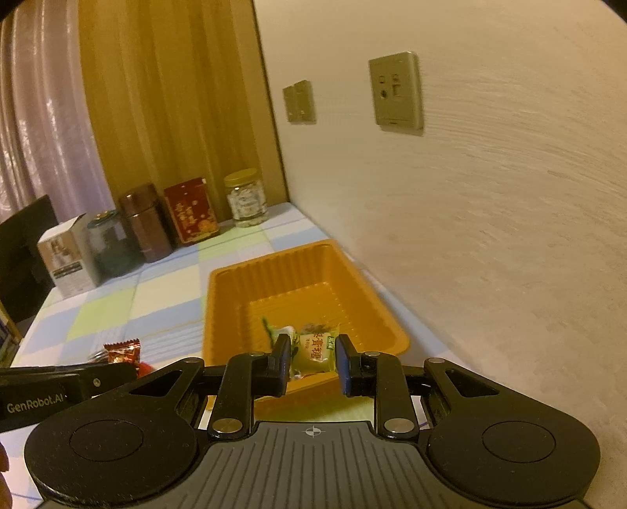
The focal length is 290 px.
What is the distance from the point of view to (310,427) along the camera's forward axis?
2.29 inches

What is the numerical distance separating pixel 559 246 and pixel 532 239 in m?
0.03

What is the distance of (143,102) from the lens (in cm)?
59.1

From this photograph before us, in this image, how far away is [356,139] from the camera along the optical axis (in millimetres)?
395

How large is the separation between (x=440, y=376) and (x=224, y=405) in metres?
0.06

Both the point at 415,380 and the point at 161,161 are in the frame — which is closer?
the point at 415,380

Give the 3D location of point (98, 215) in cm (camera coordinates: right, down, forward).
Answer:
(-57.3, -15.1, 62.9)

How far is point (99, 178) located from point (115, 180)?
94.5cm

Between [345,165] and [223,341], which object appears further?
[345,165]

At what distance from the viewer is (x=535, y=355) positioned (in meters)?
0.20

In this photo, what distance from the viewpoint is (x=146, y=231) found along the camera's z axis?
2.186 ft

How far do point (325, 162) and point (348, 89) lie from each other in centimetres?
18.7

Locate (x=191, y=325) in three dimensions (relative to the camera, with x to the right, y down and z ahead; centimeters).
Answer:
(-20.2, 9.1, 46.0)

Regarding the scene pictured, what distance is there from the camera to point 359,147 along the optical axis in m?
0.39

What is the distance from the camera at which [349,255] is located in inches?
22.42

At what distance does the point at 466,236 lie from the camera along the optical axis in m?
0.26

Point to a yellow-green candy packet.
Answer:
[314,350]

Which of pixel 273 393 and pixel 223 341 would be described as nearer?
pixel 273 393
